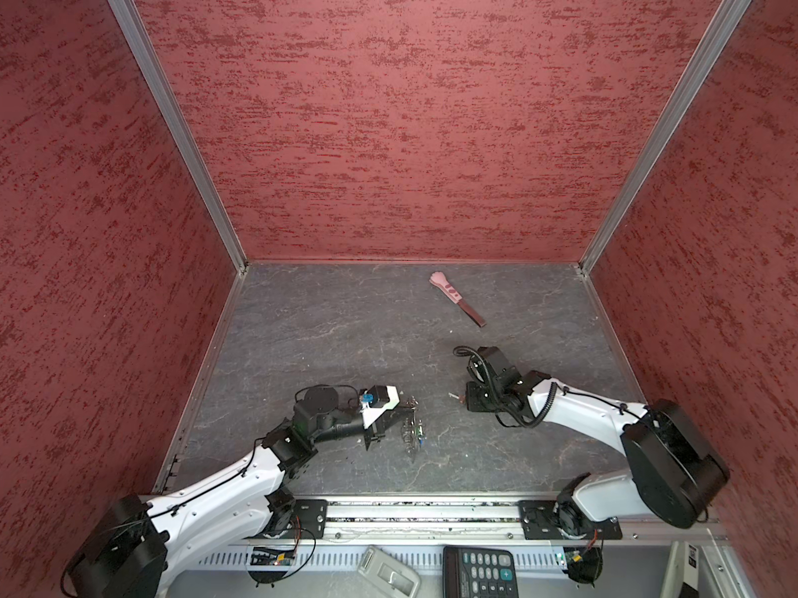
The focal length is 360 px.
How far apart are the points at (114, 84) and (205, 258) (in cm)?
45.6
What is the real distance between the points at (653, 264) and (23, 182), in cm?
131.3
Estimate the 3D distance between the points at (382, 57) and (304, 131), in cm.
26.3
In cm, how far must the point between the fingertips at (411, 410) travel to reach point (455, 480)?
22.2
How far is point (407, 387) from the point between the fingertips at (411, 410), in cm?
22.4
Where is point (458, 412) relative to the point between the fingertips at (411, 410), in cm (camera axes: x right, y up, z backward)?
12.4, -6.1, -18.4
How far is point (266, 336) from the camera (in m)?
1.045
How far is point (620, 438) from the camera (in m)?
0.459
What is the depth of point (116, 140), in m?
0.722
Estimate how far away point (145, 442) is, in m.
0.805
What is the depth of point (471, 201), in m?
1.083
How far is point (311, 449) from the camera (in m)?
0.622
